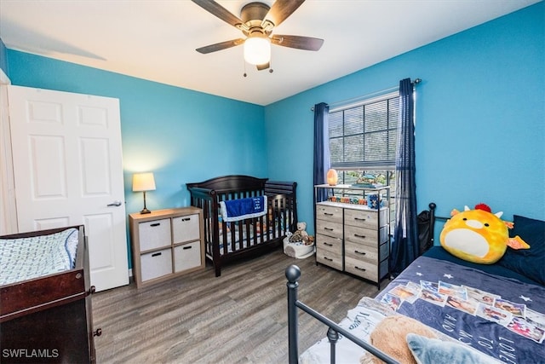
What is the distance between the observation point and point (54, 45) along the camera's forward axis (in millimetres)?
2092

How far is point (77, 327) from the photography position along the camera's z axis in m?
1.00

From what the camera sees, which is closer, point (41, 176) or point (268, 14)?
point (268, 14)

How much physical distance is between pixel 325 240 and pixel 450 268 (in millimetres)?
1343

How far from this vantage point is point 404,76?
2.38 metres

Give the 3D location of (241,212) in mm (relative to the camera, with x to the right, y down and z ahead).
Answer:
(-426, 420, 2943)

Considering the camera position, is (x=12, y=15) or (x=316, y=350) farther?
(x=12, y=15)

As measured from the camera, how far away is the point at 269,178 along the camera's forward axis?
4.29 meters

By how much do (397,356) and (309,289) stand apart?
5.42 feet

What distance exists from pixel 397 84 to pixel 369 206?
1421 millimetres

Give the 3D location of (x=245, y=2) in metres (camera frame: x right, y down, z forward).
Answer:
(-0.20, -1.31, 1.57)

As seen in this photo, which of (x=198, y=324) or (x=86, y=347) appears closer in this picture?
(x=86, y=347)

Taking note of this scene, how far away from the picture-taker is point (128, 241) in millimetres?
2756

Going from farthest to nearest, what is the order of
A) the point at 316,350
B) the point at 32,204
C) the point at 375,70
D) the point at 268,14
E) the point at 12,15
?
1. the point at 375,70
2. the point at 32,204
3. the point at 12,15
4. the point at 268,14
5. the point at 316,350

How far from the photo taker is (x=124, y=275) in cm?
252

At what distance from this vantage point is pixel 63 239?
1.52 meters

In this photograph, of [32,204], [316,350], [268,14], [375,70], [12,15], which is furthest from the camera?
[375,70]

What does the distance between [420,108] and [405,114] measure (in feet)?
0.50

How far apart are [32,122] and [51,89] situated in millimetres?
495

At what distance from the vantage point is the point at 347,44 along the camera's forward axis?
2178mm

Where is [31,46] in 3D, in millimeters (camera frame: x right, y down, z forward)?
(-2356, -1326, 2105)

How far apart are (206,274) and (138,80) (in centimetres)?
269

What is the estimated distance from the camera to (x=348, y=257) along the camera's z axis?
8.49 feet
